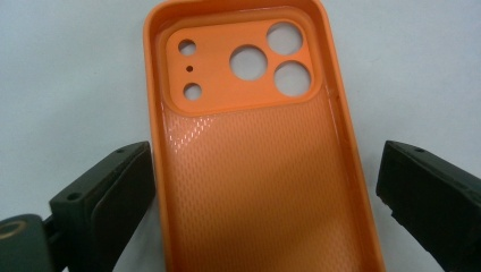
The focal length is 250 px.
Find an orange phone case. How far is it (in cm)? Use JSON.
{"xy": [255, 170], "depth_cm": 9.8}
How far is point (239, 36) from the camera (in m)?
0.11
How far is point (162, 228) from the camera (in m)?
0.08
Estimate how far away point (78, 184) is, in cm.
6.1
